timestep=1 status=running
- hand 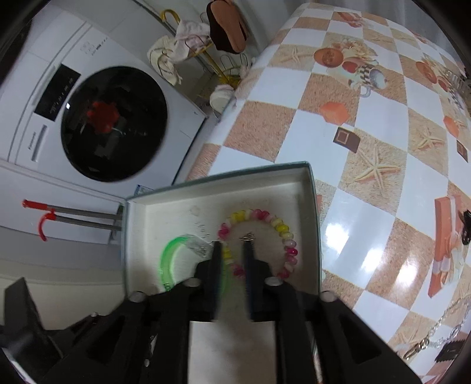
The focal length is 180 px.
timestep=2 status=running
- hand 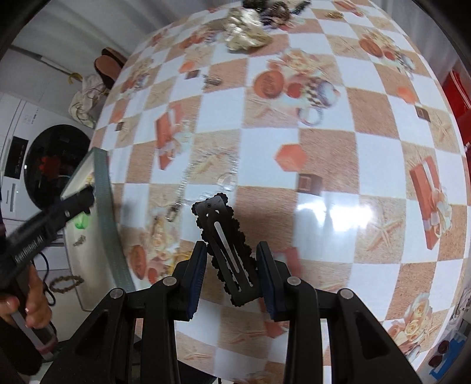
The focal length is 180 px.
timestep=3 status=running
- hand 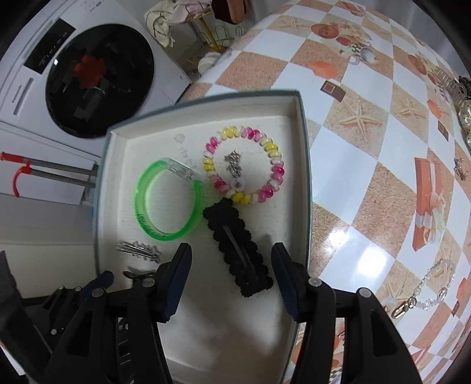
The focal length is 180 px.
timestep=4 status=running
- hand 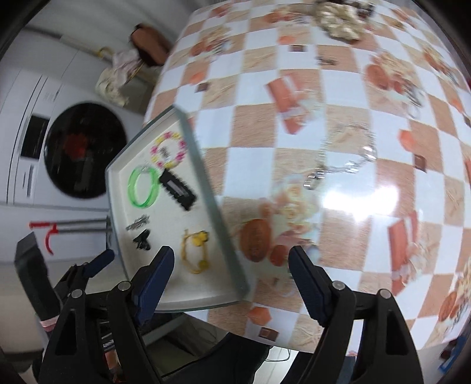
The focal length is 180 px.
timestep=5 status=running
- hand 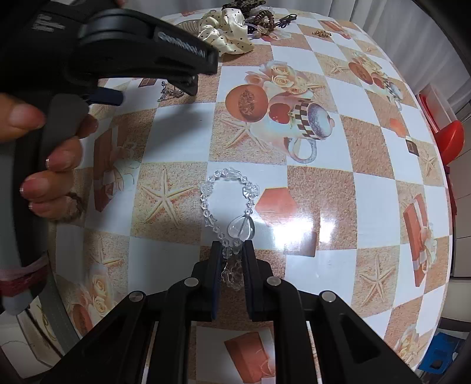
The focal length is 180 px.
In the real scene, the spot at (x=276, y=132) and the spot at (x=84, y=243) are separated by 21.4 centimetres, point to point.
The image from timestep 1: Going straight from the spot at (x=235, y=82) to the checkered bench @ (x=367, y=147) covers 91.1 centimetres.
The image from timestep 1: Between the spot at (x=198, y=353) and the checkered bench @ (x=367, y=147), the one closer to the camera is the checkered bench @ (x=367, y=147).
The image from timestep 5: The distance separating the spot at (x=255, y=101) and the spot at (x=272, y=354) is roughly 22.6 centimetres.
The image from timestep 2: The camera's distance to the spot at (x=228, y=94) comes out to 20.8 centimetres.
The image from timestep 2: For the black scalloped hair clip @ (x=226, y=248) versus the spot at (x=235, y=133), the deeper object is the spot at (x=235, y=133).
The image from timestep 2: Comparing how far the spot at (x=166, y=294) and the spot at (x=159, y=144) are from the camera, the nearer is the spot at (x=166, y=294).
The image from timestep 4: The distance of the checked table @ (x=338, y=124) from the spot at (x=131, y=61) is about 88.7 centimetres.
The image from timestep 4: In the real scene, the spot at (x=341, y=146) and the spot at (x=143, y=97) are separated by 141.1 centimetres, point to point.
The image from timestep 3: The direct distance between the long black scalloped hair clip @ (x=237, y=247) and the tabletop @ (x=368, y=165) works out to 13.5 centimetres.
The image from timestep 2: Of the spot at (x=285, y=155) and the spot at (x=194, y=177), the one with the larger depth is the spot at (x=194, y=177).
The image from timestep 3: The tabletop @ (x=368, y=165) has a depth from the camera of 12.4 centimetres.
